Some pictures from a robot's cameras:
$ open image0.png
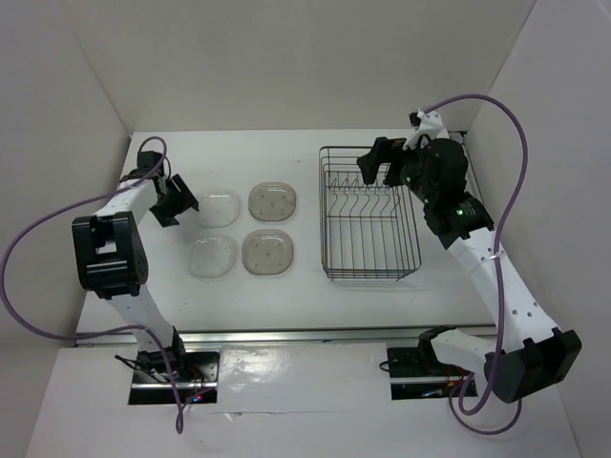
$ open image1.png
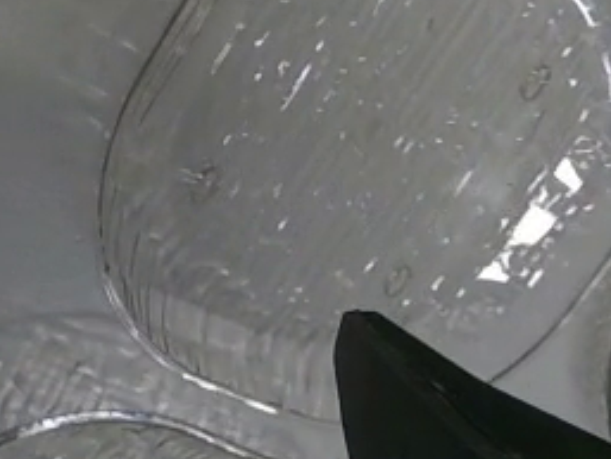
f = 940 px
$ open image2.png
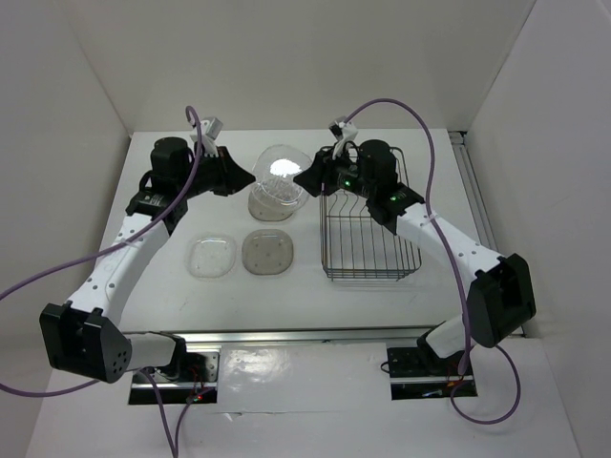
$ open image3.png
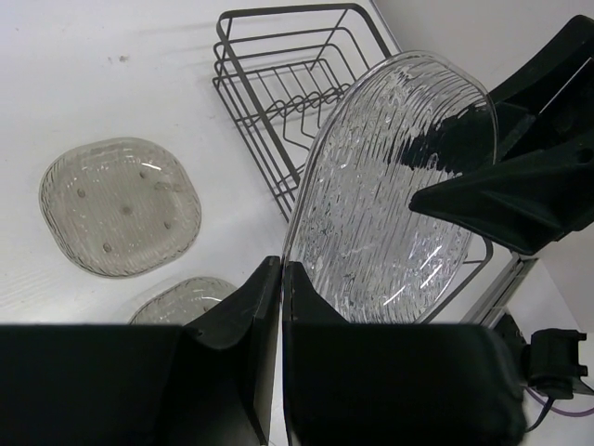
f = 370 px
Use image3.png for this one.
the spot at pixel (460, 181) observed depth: 18.9 centimetres
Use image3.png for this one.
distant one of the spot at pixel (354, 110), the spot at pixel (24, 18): the spot at pixel (24, 18)
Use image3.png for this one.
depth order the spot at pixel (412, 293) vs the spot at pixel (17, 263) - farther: the spot at pixel (17, 263)
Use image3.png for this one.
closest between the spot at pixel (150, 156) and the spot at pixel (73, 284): the spot at pixel (73, 284)
